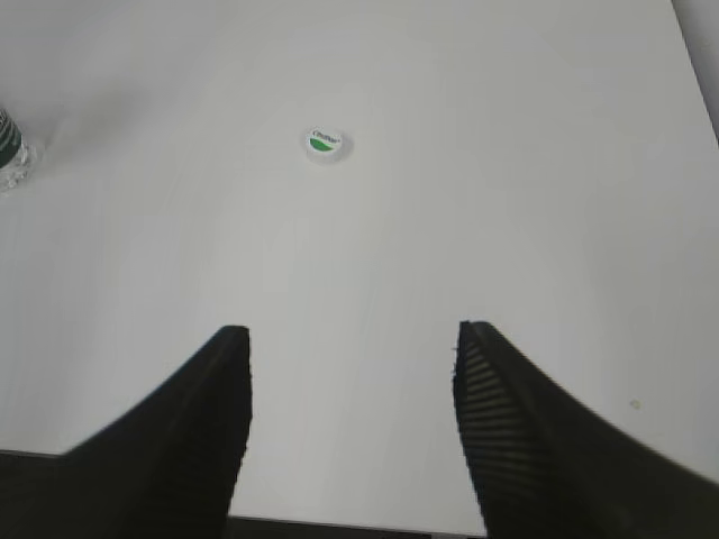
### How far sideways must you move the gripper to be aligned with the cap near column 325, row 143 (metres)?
0.020 metres left.

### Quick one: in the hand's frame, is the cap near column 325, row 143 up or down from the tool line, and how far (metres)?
0.035 metres down.

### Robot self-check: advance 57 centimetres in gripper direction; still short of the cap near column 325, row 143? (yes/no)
No.

